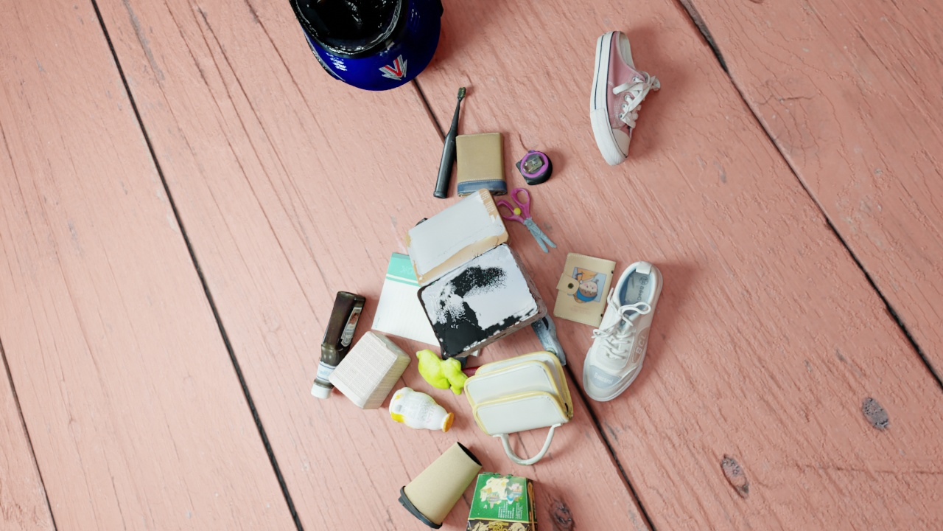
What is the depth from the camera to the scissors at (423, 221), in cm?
120.8
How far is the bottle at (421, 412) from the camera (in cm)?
117.4
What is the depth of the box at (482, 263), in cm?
113.3
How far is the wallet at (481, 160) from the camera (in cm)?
122.3
